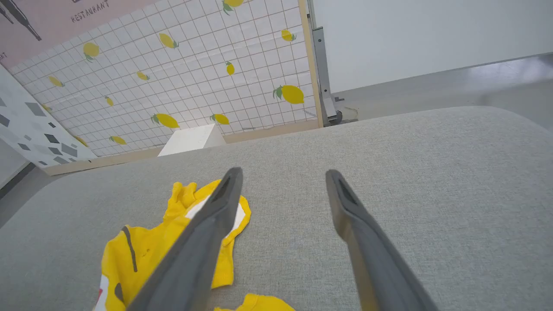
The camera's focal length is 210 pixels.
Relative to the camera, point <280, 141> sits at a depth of 395mm.
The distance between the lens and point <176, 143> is 939mm.
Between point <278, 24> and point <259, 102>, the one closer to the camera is point <278, 24>.
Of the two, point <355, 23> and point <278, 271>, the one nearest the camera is point <278, 271>.
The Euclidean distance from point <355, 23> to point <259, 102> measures 492mm.
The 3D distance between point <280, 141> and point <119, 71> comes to 821mm.
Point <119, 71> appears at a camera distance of 823mm.
